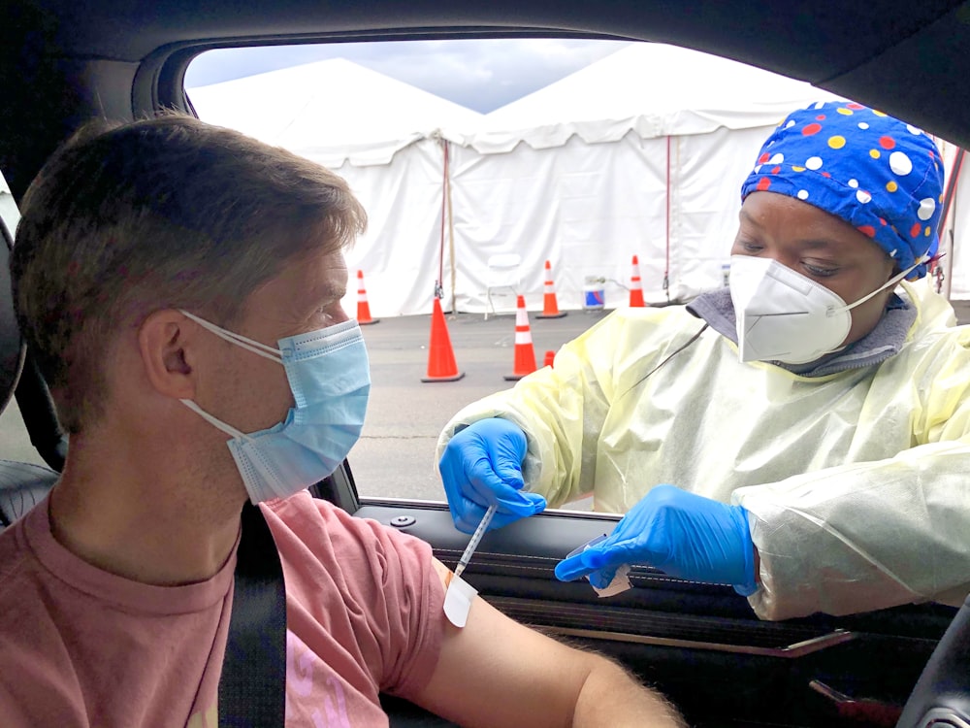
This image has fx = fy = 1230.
Operator: Please report the distance between the lens and the blue surgical mask at pixel (313, 413).
Robot: Approx. 97.5 centimeters
Operator: Would the blue latex glove at pixel (674, 542) be more than 60 centimeters from the camera in this shot? Answer yes or no.
Robot: Yes
Operator: Distance of the mask ear loop at pixel (238, 339) from the lens?
Robot: Approx. 93.7 centimeters
